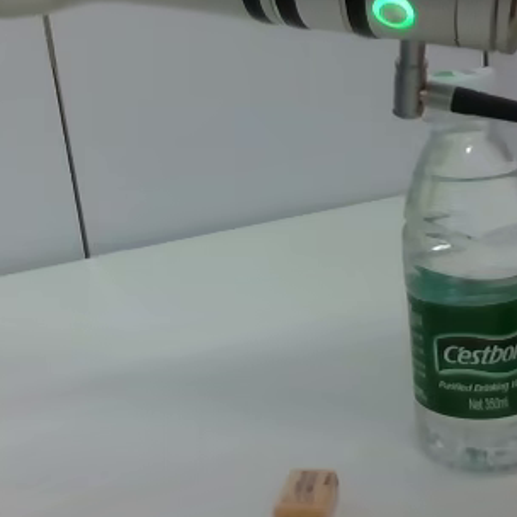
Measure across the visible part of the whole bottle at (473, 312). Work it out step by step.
Actual size ≈ 15.5 cm
Edges: (465, 123), (481, 469)
Apparent size = √((481 − 465)² + (469 − 123)²) = 346 px
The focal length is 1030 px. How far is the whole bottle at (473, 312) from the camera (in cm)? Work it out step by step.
Depth = focal length × actual size ÷ apparent size = 1030 × 15.5 ÷ 346 = 46.1 cm
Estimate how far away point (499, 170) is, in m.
0.44
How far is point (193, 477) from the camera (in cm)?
49.5
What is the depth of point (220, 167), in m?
0.93
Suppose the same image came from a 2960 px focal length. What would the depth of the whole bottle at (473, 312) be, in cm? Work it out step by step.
Depth = focal length × actual size ÷ apparent size = 2960 × 15.5 ÷ 346 = 132.6 cm
